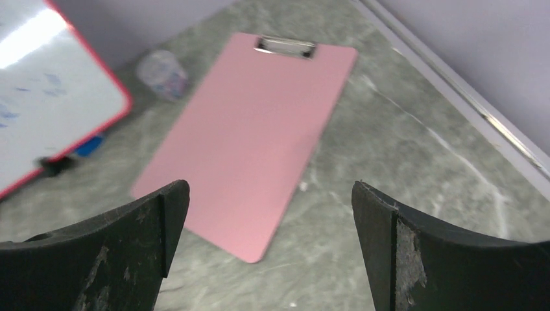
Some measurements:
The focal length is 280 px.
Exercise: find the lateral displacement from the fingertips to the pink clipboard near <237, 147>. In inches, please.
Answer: My estimate is 2.0 in to the left.
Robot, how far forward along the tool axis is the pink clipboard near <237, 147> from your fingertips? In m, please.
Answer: 0.166 m more.
